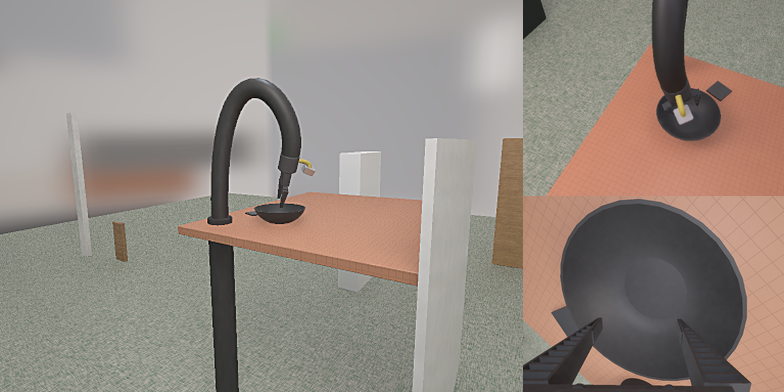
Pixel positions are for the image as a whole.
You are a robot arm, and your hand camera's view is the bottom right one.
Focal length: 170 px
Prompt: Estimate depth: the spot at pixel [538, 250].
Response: The camera is 243 mm from the spot at pixel [538, 250].

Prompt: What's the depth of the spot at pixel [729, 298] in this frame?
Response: Around 142 mm.

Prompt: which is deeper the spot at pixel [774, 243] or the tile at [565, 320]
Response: the tile at [565, 320]

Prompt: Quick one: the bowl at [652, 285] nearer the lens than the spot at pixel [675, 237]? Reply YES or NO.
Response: NO

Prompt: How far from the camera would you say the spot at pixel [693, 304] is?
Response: Roughly 188 mm.

